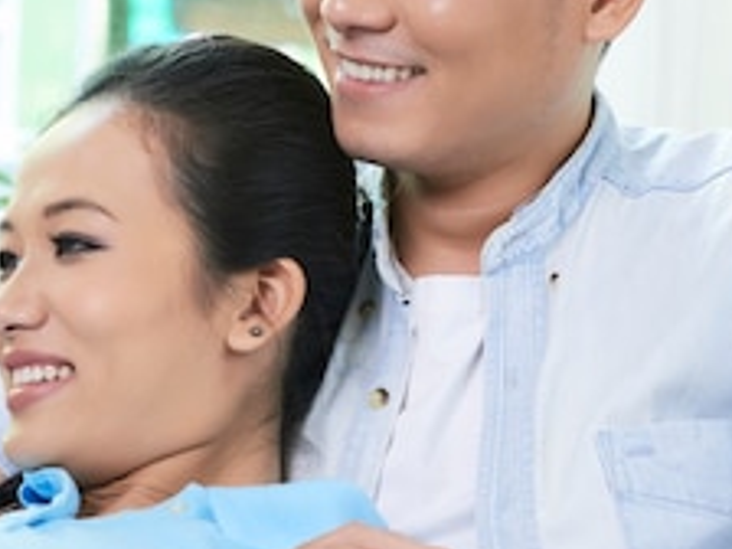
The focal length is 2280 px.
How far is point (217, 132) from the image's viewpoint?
1705 mm

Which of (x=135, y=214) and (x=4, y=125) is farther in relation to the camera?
(x=4, y=125)

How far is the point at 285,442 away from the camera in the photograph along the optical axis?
1806mm

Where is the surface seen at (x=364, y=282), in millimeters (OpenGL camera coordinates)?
(-2, -7, -1851)

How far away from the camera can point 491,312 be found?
1760mm

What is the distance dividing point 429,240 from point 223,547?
0.40 metres

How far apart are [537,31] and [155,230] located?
36 cm

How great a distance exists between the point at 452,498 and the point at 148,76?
0.39m

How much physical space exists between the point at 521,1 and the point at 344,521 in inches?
18.1

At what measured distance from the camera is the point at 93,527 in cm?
153

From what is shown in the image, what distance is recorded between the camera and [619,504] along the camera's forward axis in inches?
65.9

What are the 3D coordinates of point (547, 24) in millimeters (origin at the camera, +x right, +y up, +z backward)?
(141, 195, -1820)

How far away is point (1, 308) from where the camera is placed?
5.33 feet

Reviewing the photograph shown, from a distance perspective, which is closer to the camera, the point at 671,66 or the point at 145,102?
the point at 145,102

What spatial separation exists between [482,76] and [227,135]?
21 cm

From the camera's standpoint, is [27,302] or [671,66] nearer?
[27,302]

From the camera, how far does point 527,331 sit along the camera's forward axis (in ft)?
5.74

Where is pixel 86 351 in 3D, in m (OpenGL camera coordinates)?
(-0.20, -0.05, -1.62)

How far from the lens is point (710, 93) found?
3190 millimetres

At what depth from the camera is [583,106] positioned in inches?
74.0

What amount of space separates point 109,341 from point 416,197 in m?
0.34
